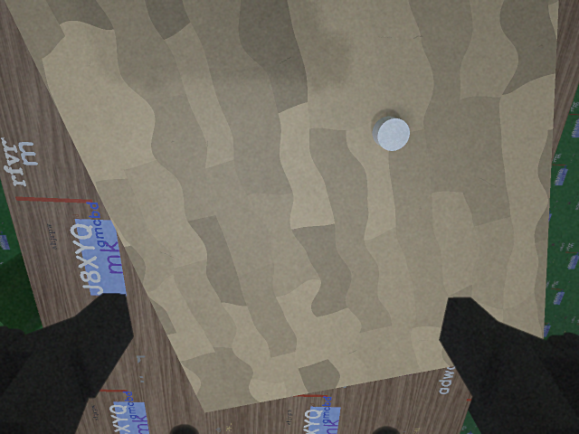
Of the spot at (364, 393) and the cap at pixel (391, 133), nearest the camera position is the cap at pixel (391, 133).
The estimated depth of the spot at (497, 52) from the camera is 10.8 in.
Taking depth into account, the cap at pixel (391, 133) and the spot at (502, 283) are 8.5 in apart.
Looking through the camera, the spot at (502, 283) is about 14.1 in away.
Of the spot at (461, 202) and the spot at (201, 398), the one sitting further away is the spot at (201, 398).
